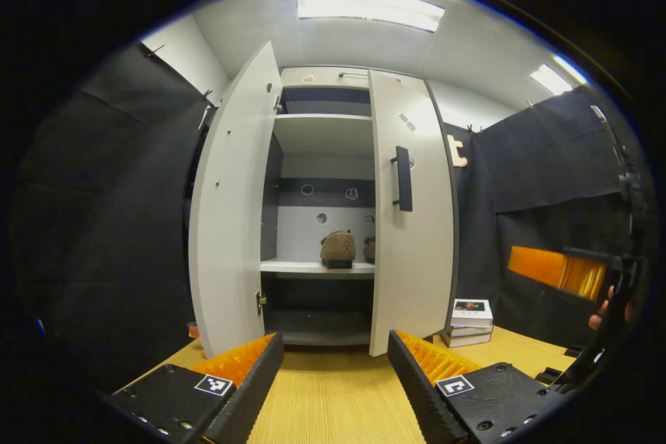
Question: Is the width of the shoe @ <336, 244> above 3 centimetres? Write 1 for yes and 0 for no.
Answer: 1

